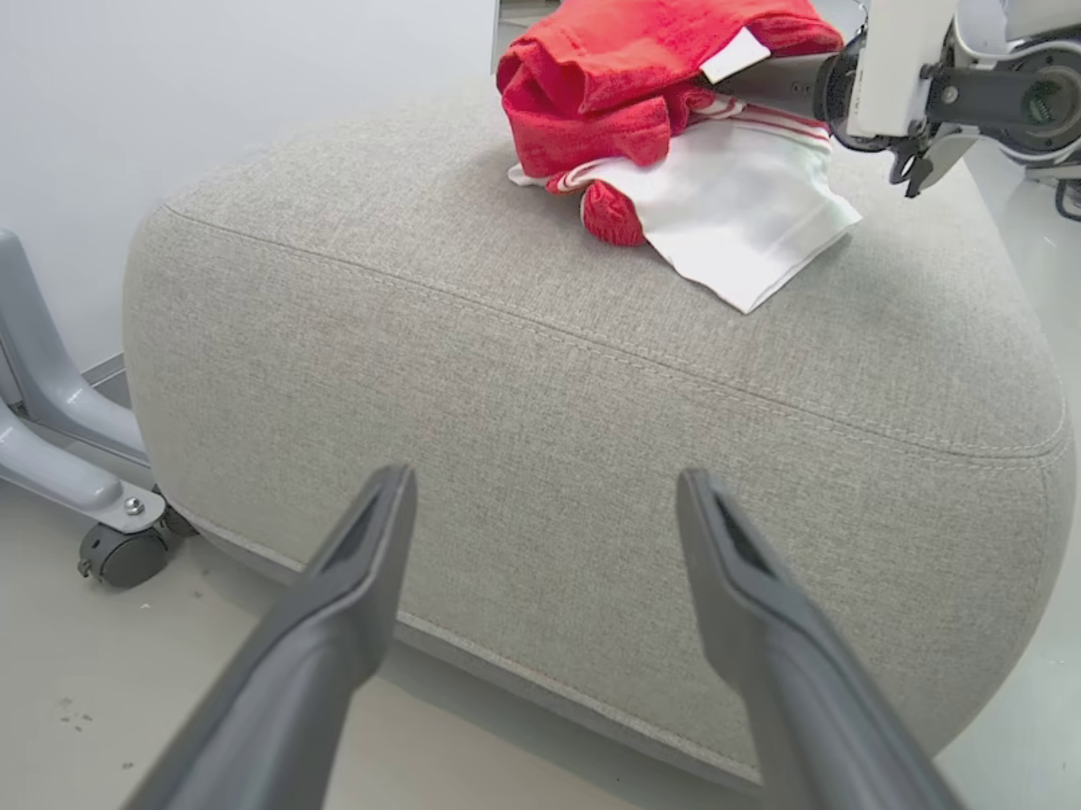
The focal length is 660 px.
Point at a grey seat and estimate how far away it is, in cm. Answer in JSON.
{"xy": [540, 364], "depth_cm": 30.2}
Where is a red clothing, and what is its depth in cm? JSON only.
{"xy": [649, 72], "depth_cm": 29.2}
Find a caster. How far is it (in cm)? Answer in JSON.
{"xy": [126, 552], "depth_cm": 52.6}
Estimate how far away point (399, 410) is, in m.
0.33
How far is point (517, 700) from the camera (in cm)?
50.6
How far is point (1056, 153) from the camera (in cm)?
22.5
